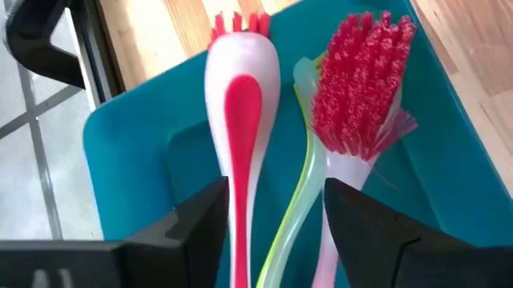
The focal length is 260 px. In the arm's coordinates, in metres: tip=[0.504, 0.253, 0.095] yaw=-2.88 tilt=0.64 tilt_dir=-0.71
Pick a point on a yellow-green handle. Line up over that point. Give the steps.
Yellow-green handle: pixel (315, 169)
Going straight down, the gripper lands at: (310, 191)
Gap right in the image ≈ 0.004 m
Gap up in the image ≈ 0.014 m
Image right, in the arm's axes = (cos(yaw), sin(yaw)) = (cos(-2.88), sin(-2.88)) = (-0.966, -0.259)
Image up, in the arm's axes = (-sin(yaw), cos(yaw)) = (0.259, -0.966)
Move = gap right * image right + gap up * image up = 0.004 * (-0.966, -0.259) + 0.014 * (0.259, -0.966) = (0.000, -0.015) m
New position = tip + move = (0.504, 0.253) + (0.000, -0.015) = (0.504, 0.238) m
Distance to move = sqrt(0.000^2 + (-0.015)^2) = 0.015 m
Lined up before moving (within 0.02 m)? 0.015 < 0.02, so yes
